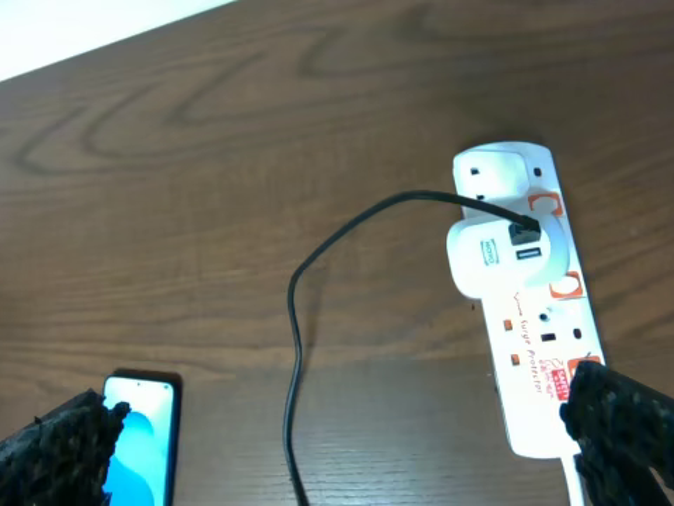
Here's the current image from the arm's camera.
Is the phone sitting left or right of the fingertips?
left

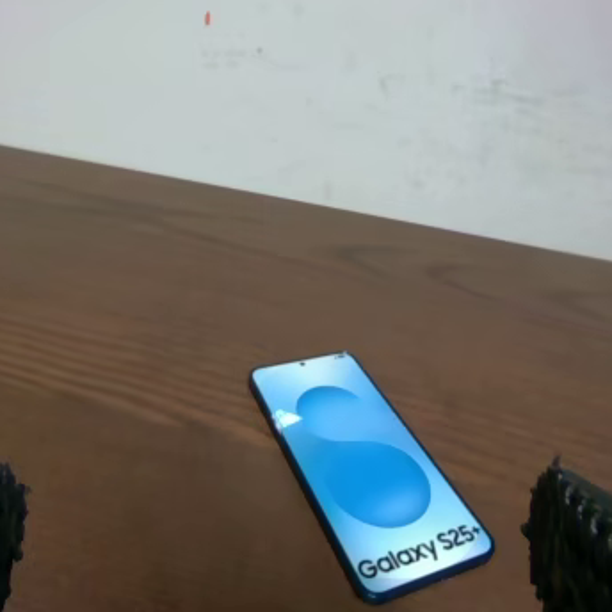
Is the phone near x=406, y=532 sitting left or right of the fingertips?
right

